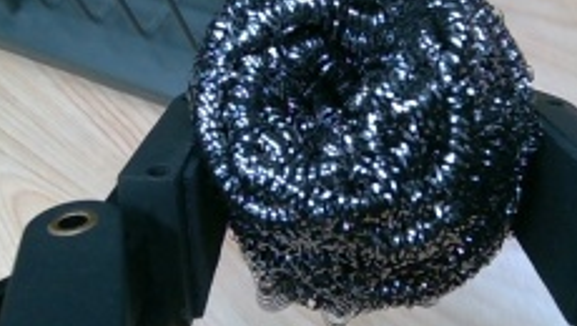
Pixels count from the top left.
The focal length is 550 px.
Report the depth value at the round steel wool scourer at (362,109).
approx. 7.4 cm
